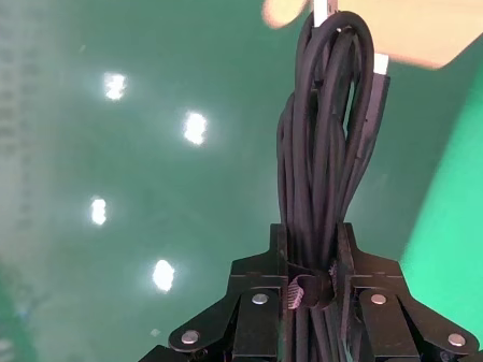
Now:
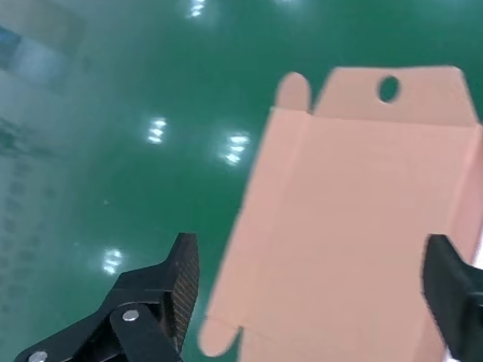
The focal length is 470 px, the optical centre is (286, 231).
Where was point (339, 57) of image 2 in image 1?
out of view
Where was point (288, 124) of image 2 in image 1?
out of view
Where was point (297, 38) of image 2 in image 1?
out of view
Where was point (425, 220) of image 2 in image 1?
out of view
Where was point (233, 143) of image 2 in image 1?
out of view
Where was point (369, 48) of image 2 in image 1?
out of view
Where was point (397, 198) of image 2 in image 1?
out of view
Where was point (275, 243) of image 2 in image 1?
out of view
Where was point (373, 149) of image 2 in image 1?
out of view
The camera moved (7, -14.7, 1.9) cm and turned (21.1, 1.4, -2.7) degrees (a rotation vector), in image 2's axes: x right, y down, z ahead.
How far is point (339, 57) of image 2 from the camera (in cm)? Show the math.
Match in image 1: out of view, so can't triangulate
Depth by eye: about 48.9 cm
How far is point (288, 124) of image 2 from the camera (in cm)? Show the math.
Match in image 1: out of view, so can't triangulate
Depth by eye: about 48.5 cm
